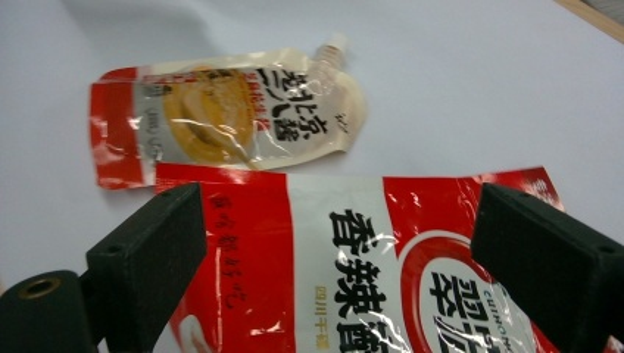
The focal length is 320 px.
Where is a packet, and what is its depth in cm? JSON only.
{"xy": [256, 111], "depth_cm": 18.9}
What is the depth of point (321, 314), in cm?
14.1
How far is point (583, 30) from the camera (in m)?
0.31
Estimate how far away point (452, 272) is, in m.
0.17
